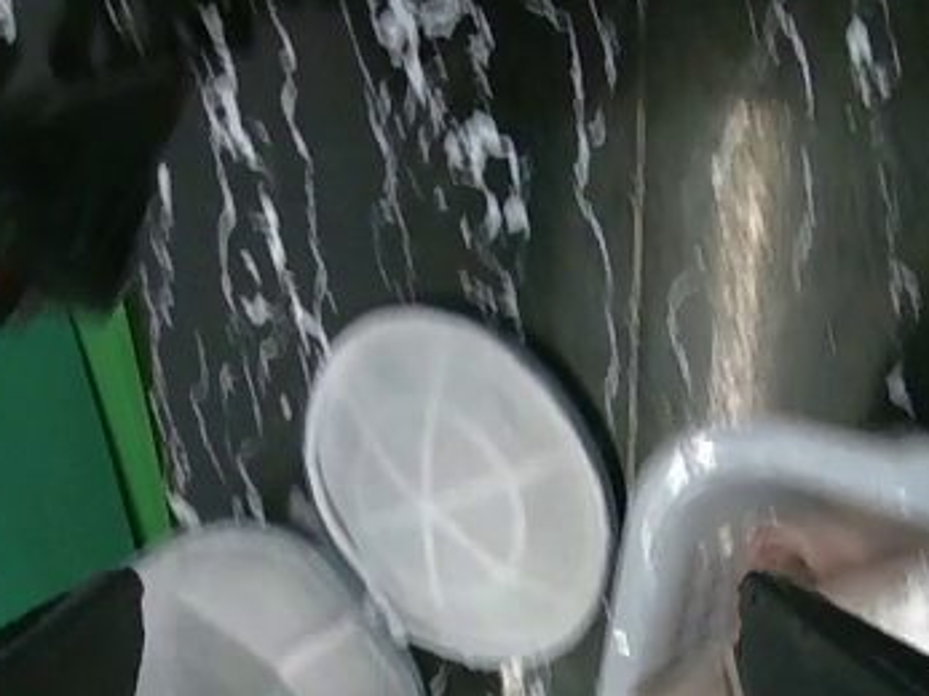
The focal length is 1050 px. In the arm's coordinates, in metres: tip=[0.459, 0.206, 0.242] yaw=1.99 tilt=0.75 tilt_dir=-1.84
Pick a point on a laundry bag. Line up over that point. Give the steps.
Laundry bag: at (247, 683)
Spot straight below the gripper: (879, 264)
Offset right in the image ≈ -0.281 m
Offset up in the image ≈ -0.261 m
Image right, in the arm's axes = (cos(yaw), sin(yaw)) = (cos(1.99), sin(1.99)) = (-0.407, 0.913)
Image up, in the arm's axes = (-sin(yaw), cos(yaw)) = (-0.913, -0.407)
Move = offset right × image right + offset up × image up = -0.281 × (-0.407, 0.913) + (-0.261) × (-0.913, -0.407) = (0.353, -0.150) m
New position = tip + move = (0.459, 0.206) + (0.353, -0.150) = (0.812, 0.056) m
Distance to move = √(0.353² + (-0.150)²) = 0.384 m
Lined up before moving (within 0.02 m)? 0.384 ≥ 0.02, so no
